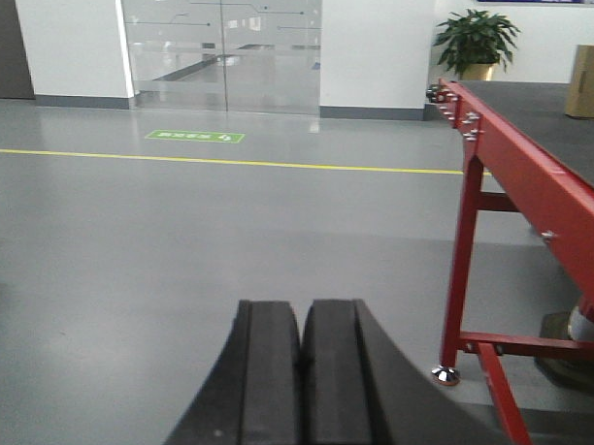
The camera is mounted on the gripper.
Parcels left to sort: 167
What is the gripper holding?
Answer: The gripper isn't holding anything.
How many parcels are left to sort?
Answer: 167 parcels
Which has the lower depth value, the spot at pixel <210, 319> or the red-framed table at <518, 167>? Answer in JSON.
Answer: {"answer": "red-framed table at <518, 167>"}
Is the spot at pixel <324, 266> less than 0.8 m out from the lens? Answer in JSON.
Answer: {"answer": false}
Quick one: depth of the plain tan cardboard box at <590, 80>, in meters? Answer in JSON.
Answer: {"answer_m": 1.1}
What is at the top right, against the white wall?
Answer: It is a leafy green potted plant.
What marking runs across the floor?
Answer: A thin yellow line runs across the grey floor.
